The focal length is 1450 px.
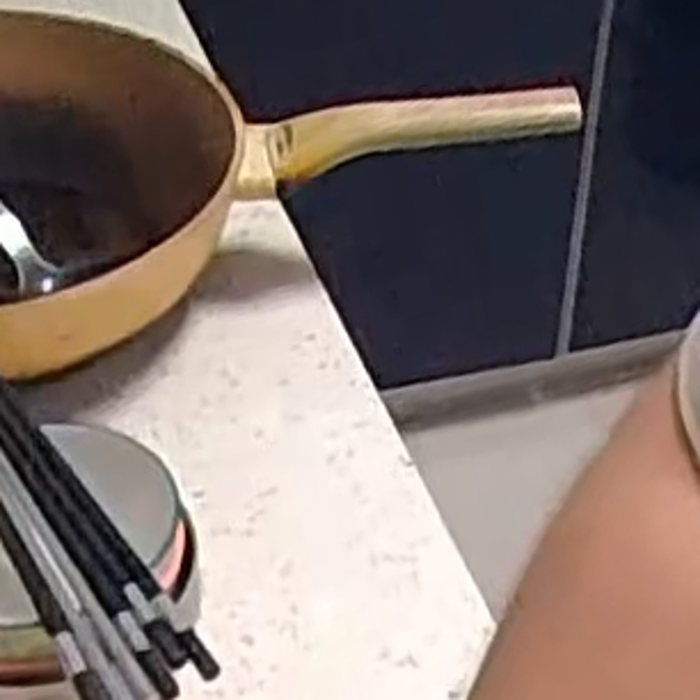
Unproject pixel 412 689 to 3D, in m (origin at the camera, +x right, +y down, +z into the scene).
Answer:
(0.028, 0.151, 0.655)

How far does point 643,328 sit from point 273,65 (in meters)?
0.700

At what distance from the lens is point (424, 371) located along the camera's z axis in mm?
1811

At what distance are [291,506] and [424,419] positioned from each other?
114.8 centimetres

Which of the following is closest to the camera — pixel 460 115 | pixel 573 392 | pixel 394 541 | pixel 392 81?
pixel 394 541

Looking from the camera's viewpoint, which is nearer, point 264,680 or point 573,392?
point 264,680

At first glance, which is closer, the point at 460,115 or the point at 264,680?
the point at 264,680

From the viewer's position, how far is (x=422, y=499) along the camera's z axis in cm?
74.4

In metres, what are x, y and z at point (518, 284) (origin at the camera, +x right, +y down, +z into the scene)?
(0.209, -0.081, 1.793)

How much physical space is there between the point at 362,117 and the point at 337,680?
32.9 cm

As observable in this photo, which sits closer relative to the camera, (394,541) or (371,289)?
(394,541)

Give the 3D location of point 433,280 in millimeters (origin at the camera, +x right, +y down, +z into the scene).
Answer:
(98, -82, 1699)

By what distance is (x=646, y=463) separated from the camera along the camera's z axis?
34.4 centimetres

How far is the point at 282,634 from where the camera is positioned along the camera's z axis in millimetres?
677

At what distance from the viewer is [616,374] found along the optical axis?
6.438 feet

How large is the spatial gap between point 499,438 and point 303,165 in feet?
3.627

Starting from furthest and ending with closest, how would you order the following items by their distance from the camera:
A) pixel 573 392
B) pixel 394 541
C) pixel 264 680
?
pixel 573 392
pixel 394 541
pixel 264 680

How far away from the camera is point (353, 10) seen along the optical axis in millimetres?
1474

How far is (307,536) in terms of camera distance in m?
0.727

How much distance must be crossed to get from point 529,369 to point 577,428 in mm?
100

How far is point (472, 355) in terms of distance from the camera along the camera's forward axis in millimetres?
1831

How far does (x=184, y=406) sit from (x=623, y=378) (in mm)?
1258

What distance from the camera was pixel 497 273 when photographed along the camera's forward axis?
1.760 meters
